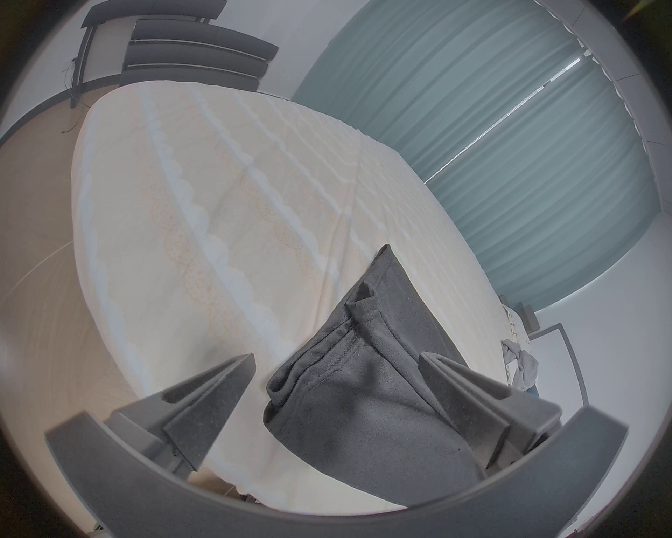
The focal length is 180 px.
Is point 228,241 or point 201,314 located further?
point 228,241

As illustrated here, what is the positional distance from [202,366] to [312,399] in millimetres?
62

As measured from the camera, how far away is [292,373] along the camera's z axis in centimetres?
9.2

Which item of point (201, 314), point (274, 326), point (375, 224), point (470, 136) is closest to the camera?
point (201, 314)

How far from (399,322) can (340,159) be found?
300 mm

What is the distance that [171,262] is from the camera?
0.08 m

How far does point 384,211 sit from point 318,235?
0.619 ft

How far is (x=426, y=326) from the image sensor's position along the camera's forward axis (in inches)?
7.40

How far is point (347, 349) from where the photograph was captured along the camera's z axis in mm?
119

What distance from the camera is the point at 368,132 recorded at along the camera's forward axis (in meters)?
1.36

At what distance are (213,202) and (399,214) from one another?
338 mm

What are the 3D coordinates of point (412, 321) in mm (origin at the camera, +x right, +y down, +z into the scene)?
(81, 55, 178)

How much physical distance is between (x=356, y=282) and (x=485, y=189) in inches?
63.45

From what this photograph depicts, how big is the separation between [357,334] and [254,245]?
0.10 meters

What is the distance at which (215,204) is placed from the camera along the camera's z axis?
117mm

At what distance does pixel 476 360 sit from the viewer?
29.3 centimetres

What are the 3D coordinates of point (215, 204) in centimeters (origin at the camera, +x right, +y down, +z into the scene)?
(-9.0, -4.8, 11.7)

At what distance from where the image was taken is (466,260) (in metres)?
0.71

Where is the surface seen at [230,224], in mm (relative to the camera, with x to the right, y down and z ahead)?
(-76, -32, 119)

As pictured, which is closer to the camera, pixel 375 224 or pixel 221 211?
pixel 221 211

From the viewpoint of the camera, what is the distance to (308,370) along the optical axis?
9.6 cm

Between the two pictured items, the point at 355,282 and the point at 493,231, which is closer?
the point at 355,282

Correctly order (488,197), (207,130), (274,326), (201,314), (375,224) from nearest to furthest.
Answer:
(201,314) < (274,326) < (207,130) < (375,224) < (488,197)
